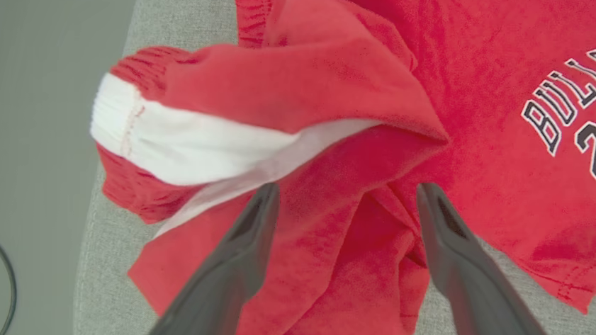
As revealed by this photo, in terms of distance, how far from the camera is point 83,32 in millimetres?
606

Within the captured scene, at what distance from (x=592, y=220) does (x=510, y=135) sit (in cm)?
5.7

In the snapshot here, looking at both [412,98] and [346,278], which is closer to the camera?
[412,98]

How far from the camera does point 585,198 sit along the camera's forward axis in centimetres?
14.5

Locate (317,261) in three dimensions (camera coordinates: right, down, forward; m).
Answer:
(0.007, 0.035, 0.130)

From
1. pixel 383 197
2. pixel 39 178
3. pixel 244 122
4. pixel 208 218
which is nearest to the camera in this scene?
pixel 244 122

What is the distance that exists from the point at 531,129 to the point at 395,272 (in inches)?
3.50

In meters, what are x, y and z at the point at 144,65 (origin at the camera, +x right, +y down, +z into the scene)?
(-0.044, -0.030, 0.106)

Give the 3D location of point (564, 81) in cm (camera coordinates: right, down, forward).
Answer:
(12.2, -4.0, 14.3)

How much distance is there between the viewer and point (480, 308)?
6.4cm

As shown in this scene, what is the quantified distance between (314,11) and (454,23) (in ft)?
0.27

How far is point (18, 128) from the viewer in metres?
0.65

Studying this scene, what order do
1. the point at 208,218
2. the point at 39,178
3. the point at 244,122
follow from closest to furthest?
1. the point at 244,122
2. the point at 208,218
3. the point at 39,178

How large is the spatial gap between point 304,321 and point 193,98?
9.6 cm

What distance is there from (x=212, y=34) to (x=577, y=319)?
0.24 meters

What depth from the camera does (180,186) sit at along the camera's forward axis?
122 millimetres

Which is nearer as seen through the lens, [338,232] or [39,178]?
[338,232]

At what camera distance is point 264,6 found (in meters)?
0.16

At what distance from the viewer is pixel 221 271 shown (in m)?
0.08

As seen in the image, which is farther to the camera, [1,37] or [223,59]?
[1,37]

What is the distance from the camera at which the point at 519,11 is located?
0.15m

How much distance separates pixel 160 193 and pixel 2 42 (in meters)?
0.77

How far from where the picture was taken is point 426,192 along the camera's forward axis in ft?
0.31
